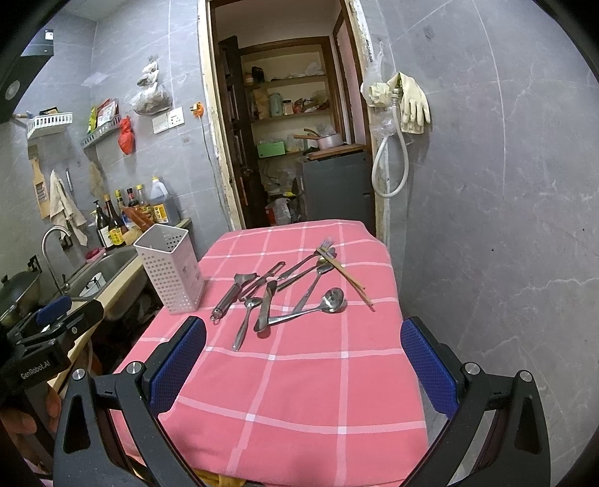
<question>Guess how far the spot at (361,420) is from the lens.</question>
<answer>198 mm</answer>
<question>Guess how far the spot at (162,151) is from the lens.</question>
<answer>868 mm</answer>
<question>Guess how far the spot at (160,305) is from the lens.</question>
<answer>1002 mm</answer>
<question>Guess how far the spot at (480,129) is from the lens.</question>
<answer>401 mm</answer>
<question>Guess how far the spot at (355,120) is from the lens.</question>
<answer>1647 mm</answer>
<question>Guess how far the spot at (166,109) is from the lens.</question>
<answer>769 mm</answer>
